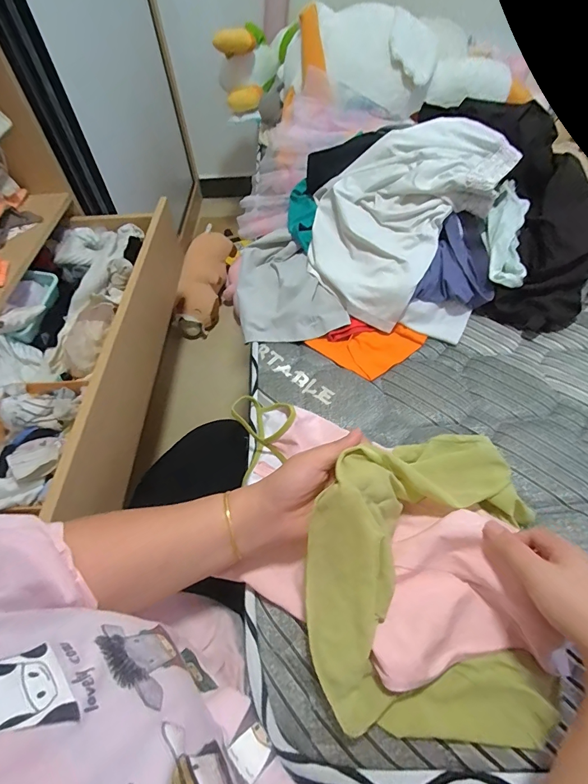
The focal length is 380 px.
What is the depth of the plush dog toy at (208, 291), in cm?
137.4
